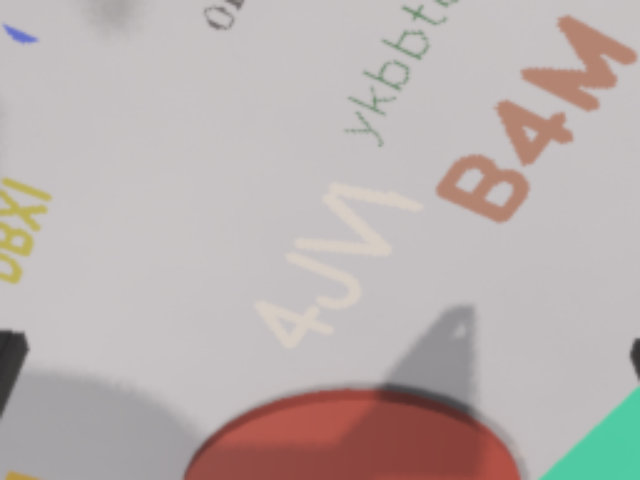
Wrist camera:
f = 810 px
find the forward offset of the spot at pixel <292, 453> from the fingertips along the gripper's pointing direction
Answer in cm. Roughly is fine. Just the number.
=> 4
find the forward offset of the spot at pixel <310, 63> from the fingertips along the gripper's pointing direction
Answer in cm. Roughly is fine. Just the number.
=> 5
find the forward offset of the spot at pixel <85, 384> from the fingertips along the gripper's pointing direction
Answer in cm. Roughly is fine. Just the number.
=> 5
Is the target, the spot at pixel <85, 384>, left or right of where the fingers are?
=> left
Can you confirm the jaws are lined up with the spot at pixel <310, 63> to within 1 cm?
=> No.
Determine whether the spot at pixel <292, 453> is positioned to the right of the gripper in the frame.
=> No.
